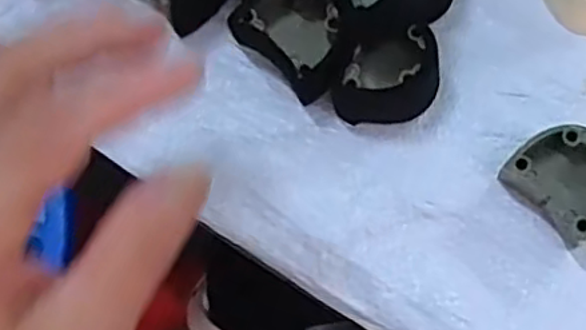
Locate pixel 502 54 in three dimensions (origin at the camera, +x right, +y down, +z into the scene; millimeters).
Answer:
(97, -51, 330)

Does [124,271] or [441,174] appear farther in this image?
[441,174]

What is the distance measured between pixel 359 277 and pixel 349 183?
4.0cm

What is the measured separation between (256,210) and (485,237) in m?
0.098

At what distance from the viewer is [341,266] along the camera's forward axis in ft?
1.028

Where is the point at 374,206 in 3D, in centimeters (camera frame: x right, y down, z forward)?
(3.5, 1.8, 31.7)

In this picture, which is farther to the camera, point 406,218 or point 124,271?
point 406,218

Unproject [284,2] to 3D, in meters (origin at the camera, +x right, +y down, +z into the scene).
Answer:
(-0.003, -0.071, 0.323)

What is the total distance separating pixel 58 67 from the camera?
8.71 inches

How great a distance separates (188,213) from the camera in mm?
225

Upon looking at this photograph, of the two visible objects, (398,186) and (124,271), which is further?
(398,186)

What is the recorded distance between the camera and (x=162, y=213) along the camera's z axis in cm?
21.9

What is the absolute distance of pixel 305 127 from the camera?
332 millimetres

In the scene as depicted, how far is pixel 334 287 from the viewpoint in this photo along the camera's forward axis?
31.4 cm

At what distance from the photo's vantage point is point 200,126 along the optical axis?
33.1 cm

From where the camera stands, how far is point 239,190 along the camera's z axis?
32.4 centimetres

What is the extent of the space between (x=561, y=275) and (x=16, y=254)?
0.210 metres

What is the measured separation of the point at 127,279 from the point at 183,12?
156mm

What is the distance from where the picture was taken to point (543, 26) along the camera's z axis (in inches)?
13.09

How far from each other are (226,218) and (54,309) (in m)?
0.120
